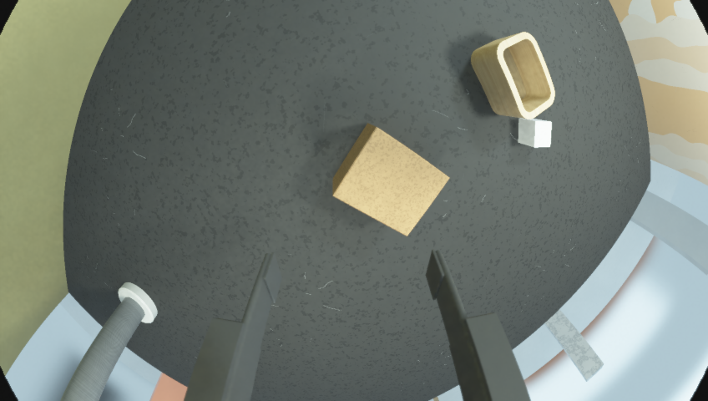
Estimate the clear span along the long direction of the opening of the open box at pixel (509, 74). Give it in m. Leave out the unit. 0.070
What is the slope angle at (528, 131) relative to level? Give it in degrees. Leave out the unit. 90
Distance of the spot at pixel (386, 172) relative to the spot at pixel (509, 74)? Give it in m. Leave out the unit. 0.157
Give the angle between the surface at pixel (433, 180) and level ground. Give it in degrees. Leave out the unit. 0
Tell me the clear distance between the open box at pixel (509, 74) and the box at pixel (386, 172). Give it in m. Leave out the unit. 0.105
